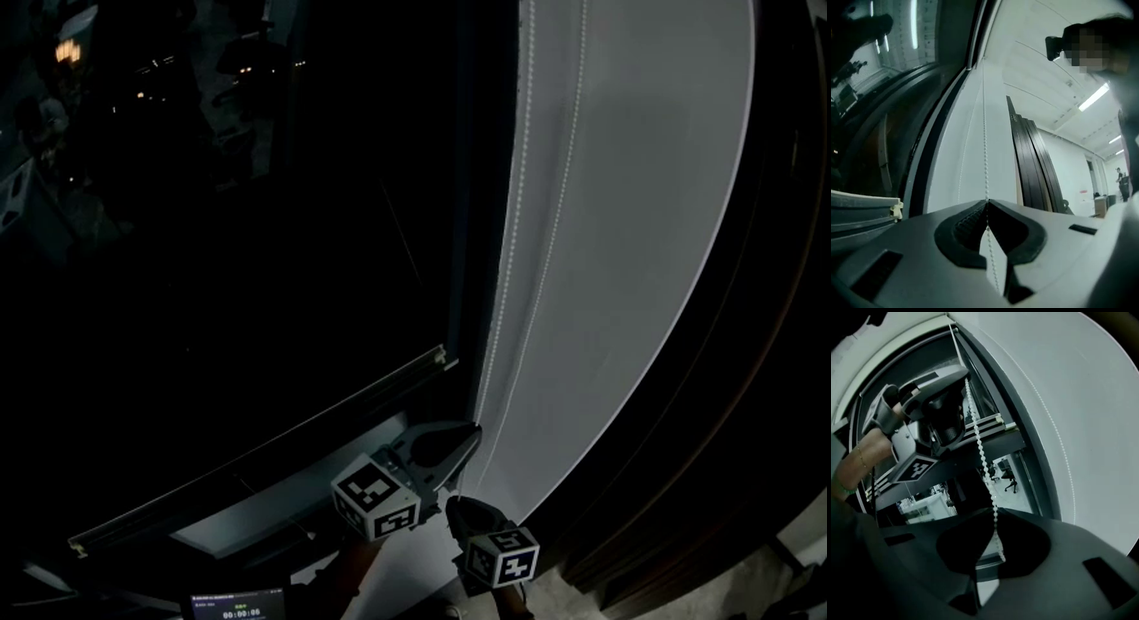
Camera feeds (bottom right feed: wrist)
**Guess how far the rail seen at (994, 427) is from the lens. No need to be exact.**
0.25 m

**How far is the point at (1023, 413) from where the picture was taken? No need to be exact.**
0.22 m

**Need to know the nearer one: the point at (915, 468) or the point at (959, 431).**
the point at (915, 468)

**Find which of the point at (927, 400) and the point at (1001, 444) lies farther from the camera.**
the point at (1001, 444)

**What is the depth value of the point at (918, 430)? No need to be exact.**
0.09 m

**depth from camera for the point at (1008, 384)
No need to be exact.**
0.21 m

**What's the spatial distance between the rail seen at (994, 427) and the point at (1001, 444)? No need to be exact.**
0.06 m

